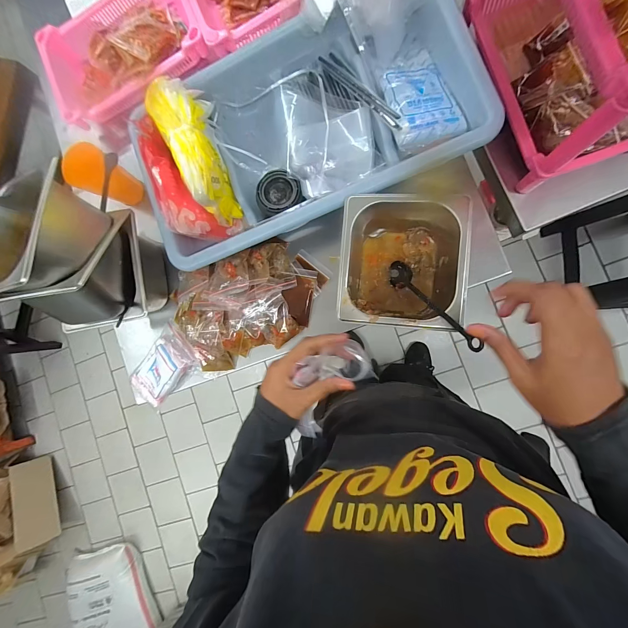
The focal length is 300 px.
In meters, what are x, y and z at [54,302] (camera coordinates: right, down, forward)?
(-0.369, -0.016, 0.426)

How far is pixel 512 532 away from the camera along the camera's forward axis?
182 millimetres

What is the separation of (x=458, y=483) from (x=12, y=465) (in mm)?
1939

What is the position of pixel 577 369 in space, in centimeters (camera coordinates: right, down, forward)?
(19.9, 4.2, 22.6)

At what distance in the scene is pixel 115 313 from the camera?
0.468m

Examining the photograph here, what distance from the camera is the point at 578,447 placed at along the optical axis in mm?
235

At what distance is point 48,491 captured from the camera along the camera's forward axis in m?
1.404

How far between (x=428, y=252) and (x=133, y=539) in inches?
71.92

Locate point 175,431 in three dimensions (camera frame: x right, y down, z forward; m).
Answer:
(-0.687, 0.582, 1.485)

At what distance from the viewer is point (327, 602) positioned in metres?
0.173

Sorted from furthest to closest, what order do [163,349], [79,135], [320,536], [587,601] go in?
1. [79,135]
2. [163,349]
3. [320,536]
4. [587,601]

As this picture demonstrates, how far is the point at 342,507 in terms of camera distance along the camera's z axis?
0.723 feet

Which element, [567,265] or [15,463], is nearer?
[567,265]

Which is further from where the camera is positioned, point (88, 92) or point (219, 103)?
point (88, 92)

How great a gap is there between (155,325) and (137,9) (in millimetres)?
579

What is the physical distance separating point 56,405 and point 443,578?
1.966 meters

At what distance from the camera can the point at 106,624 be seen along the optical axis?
128.0cm

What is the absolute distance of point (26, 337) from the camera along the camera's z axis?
1576mm

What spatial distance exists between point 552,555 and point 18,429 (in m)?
2.109

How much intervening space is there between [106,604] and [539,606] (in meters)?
1.916

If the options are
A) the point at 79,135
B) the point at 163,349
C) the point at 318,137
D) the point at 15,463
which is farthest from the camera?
the point at 15,463

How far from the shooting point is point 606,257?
3.762 ft
